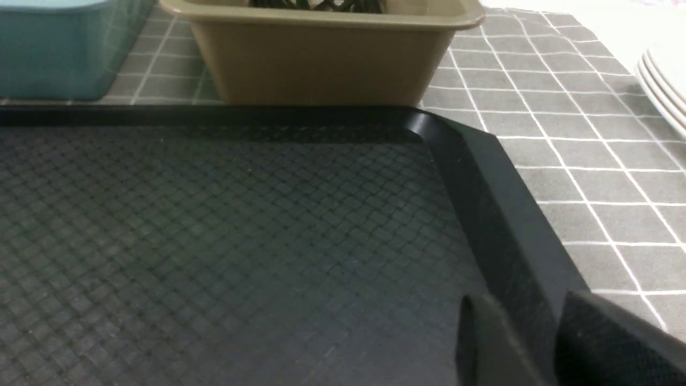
how far away is the spot at pixel (13,342) from the camera in this shot
Answer in cm. Reply in plain English. I'd estimate 22.3 centimetres.
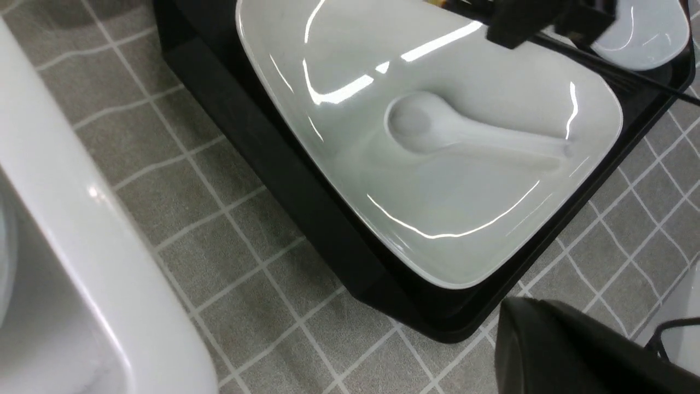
how far away is the spot at pixel (360,209) from the camera in this shot
Answer in cm. Reply in plain English. I'd estimate 29.7 centimetres.
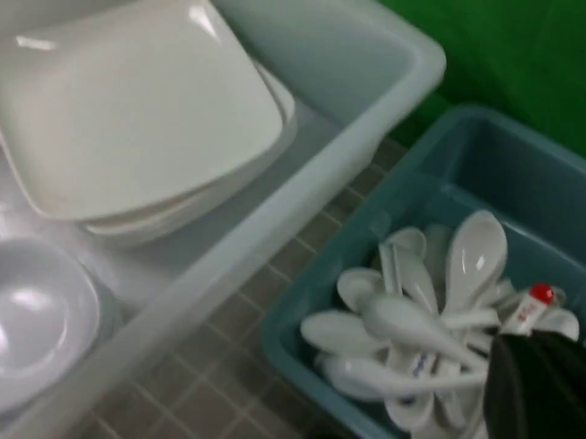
how far away is the spot at pixel (207,419) from the camera in this shot
Answer in cm. Reply in plain English. I'd estimate 45.0 centimetres.
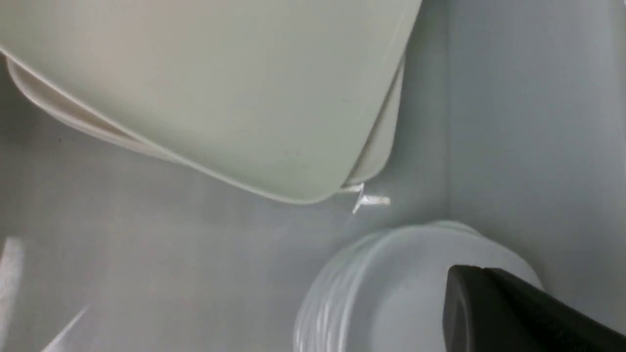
how far away is the spot at pixel (480,281) from the camera in this shot
Answer in cm. Reply in plain English. I'd estimate 10.3 centimetres.
